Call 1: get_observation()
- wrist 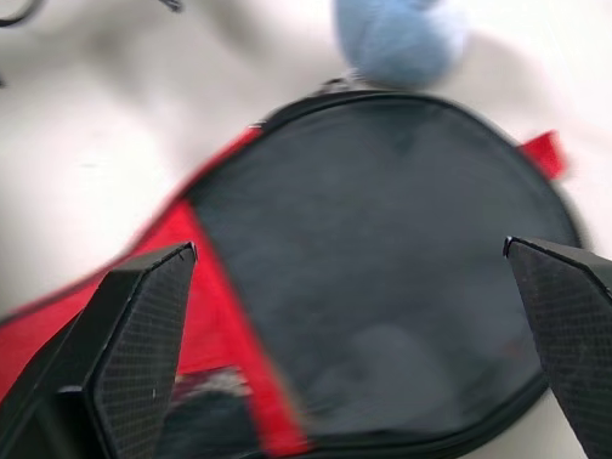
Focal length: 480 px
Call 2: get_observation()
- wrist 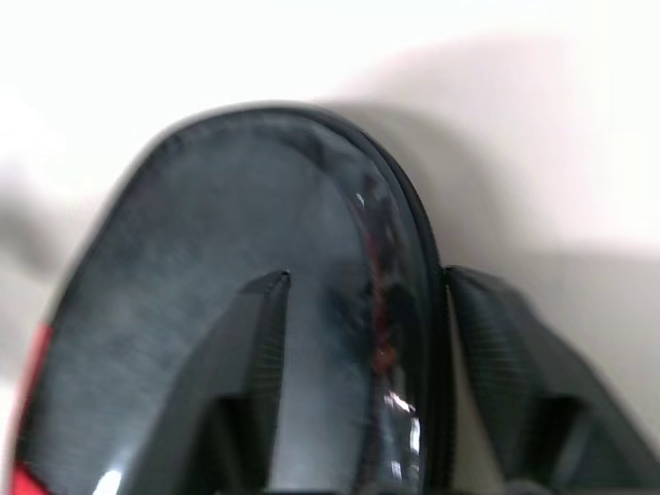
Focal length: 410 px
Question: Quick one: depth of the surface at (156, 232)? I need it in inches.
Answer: 5 inches

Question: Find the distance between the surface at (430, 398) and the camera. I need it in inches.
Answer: 3 inches

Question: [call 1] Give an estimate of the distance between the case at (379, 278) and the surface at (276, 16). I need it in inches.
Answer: 7 inches

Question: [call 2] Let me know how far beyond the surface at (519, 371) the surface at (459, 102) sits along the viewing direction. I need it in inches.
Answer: 2 inches

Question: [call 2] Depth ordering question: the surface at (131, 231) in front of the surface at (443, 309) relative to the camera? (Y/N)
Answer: N

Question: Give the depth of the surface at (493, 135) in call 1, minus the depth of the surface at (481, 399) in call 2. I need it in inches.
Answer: 7 inches

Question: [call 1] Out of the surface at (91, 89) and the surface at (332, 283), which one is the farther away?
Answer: the surface at (91, 89)

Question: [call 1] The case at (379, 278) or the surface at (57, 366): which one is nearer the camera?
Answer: the surface at (57, 366)

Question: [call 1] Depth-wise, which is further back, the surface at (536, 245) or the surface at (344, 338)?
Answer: the surface at (344, 338)

